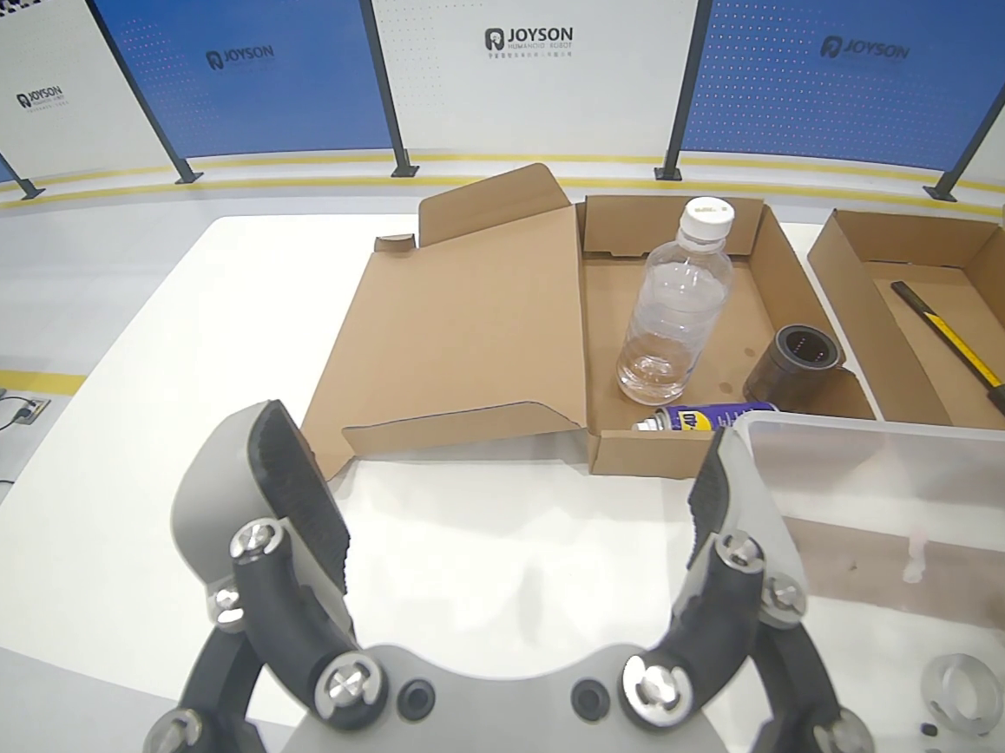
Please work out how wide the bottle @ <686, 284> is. 5.8 centimetres
